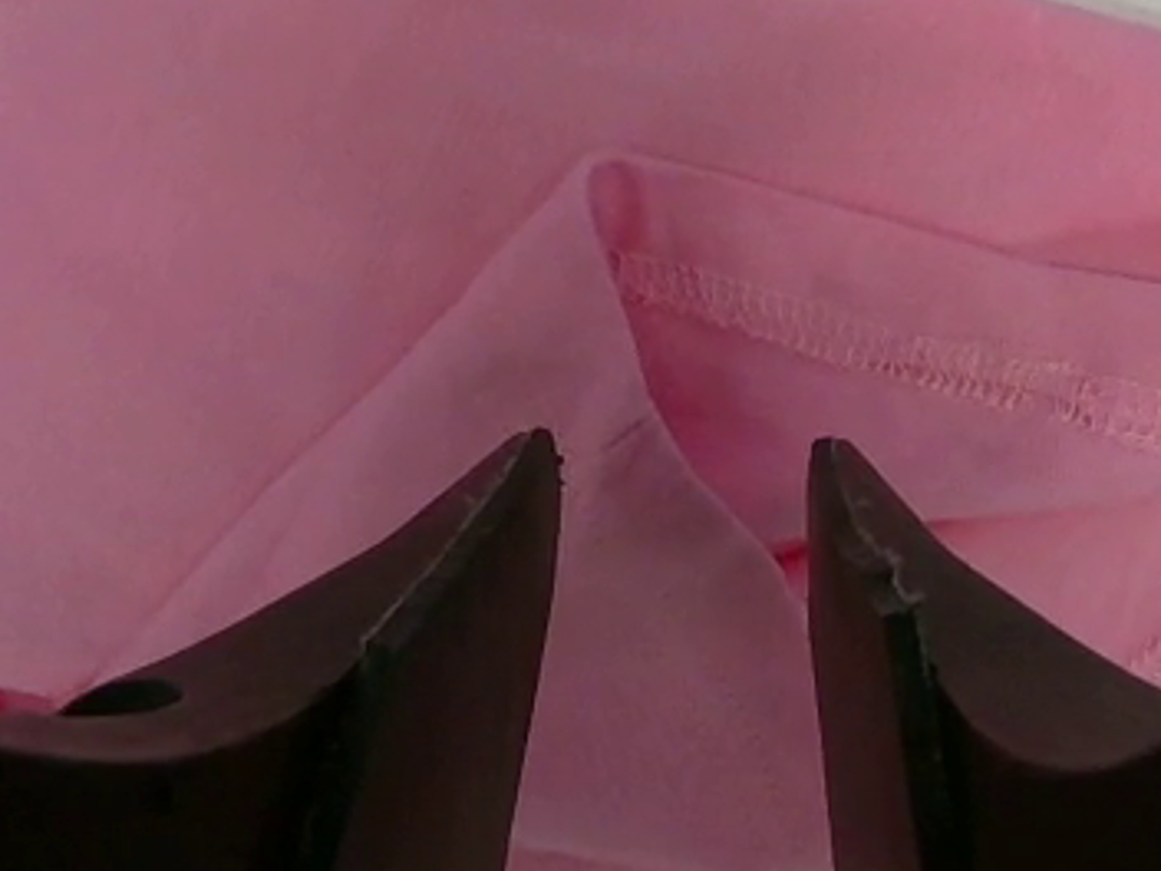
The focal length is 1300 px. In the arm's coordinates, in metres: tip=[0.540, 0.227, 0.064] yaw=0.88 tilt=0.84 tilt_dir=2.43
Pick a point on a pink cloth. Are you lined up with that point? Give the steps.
Pink cloth: pixel (186, 156)
Going straight down, the gripper lands at: (682, 429)
Gap right in the picture ≈ -0.070 m
Gap up in the picture ≈ 0.038 m
Picture right, in the arm's axes = (cos(yaw), sin(yaw)) = (cos(0.88), sin(0.88)) = (0.637, 0.771)
Picture up, in the arm's axes = (-sin(yaw), cos(yaw)) = (-0.771, 0.637)
Move = gap right × picture right + gap up × picture up = -0.070 × (0.637, 0.771) + 0.038 × (-0.771, 0.637) = (-0.074, -0.030) m
Target = tip + move = (0.540, 0.227) + (-0.074, -0.030) = (0.466, 0.197) m
Length of the move = √((-0.074)² + (-0.030)²) = 0.080 m
Lined up (within 0.02 m)? 0.080 ≥ 0.02, so no
